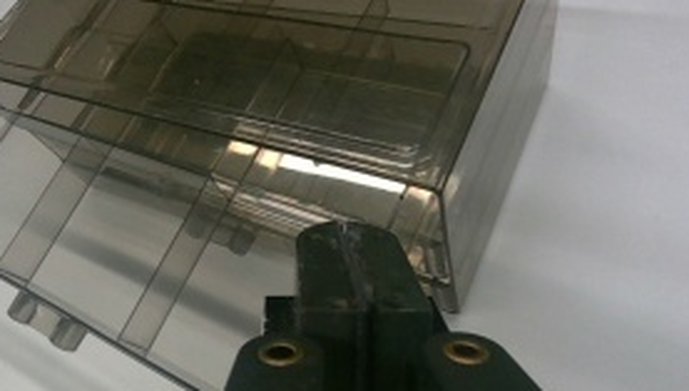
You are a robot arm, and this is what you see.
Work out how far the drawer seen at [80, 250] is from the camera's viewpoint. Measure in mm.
311
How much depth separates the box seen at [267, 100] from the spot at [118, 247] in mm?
109
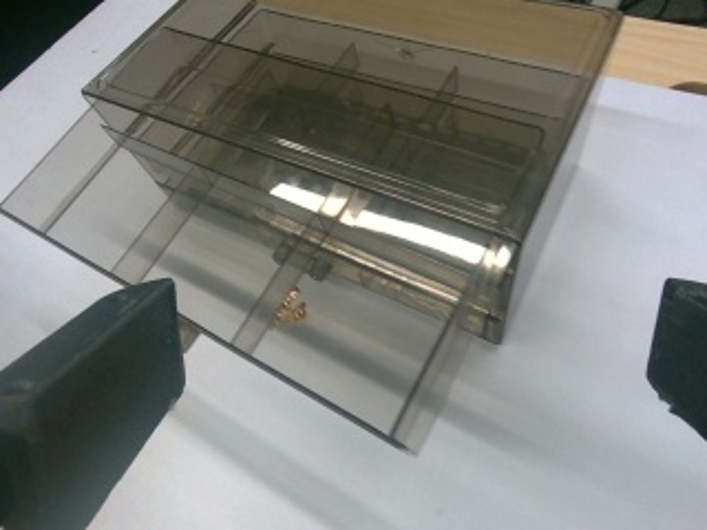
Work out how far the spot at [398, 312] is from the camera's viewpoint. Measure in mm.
269
